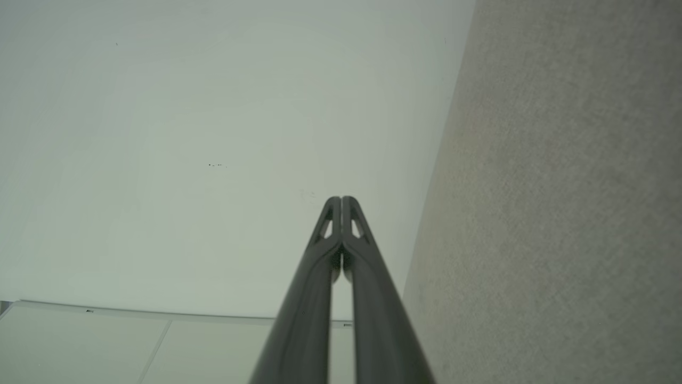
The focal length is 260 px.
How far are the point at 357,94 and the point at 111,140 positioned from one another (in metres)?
0.64

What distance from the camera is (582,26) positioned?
14.3 cm

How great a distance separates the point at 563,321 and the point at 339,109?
0.51 meters

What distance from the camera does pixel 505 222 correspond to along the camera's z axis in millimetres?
212

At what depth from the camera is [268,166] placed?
0.67 m

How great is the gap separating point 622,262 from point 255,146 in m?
0.64

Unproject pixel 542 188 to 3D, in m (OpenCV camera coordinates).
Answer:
(0.139, 0.000, 0.175)

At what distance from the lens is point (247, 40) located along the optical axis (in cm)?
50.3

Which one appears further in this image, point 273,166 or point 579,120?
point 273,166

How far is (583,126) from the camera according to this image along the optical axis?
14.4cm

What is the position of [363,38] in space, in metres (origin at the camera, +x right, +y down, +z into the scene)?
(0.045, -0.284, 0.488)

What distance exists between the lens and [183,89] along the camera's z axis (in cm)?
56.6

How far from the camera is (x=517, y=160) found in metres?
0.20

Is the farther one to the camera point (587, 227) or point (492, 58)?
point (492, 58)

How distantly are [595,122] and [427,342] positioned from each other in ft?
1.26

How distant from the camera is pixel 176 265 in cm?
89.8

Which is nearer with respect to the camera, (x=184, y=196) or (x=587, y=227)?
(x=587, y=227)

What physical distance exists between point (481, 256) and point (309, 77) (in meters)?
0.46

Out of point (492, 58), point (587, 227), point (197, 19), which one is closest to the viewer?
point (587, 227)

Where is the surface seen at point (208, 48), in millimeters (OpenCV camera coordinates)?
(-264, -281, 515)

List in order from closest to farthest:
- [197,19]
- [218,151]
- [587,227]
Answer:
[587,227] < [197,19] < [218,151]

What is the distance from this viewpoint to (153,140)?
644mm

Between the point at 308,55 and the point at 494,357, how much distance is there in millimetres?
541
